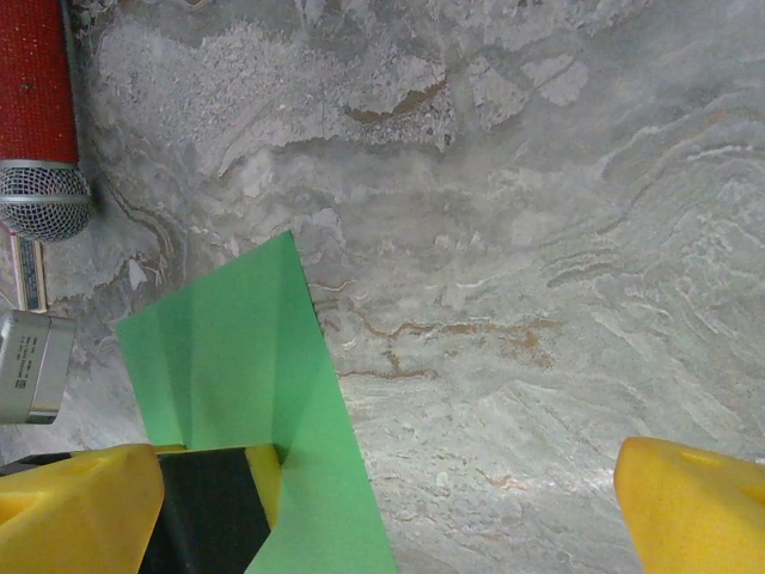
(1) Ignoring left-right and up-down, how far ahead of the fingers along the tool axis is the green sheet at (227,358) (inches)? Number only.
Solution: 5
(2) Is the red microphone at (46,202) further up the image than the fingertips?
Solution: Yep.
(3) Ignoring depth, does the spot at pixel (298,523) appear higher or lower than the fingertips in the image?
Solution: Lower.
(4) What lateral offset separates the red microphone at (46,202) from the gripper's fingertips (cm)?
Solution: 19 to the left
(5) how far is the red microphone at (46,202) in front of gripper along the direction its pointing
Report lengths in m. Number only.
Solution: 0.19
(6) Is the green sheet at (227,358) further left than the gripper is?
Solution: Yep.
